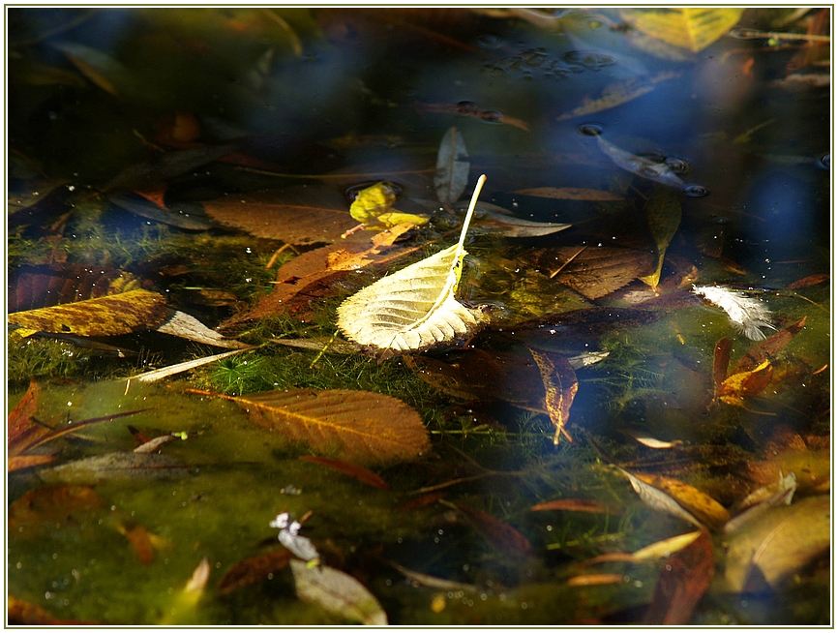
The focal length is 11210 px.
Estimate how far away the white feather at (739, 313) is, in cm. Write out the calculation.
Edge pixels: (695, 285), (761, 341)
Physical size ≈ 3.6 cm
Size in the image = √((761 − 695)² + (341 − 285)²) = 87 px
Distance from the camera = focal length × physical size / size in the image = 11210 × 3.6 / 87 = 463.9 cm
